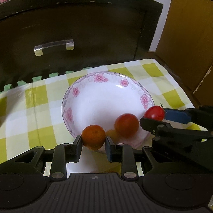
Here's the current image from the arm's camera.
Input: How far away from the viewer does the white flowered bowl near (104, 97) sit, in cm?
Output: 26.2 centimetres
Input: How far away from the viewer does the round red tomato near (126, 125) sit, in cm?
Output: 19.3 centimetres
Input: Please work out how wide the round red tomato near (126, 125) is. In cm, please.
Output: 4.3 centimetres
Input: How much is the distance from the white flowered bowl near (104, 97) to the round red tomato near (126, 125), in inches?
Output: 3.6 inches
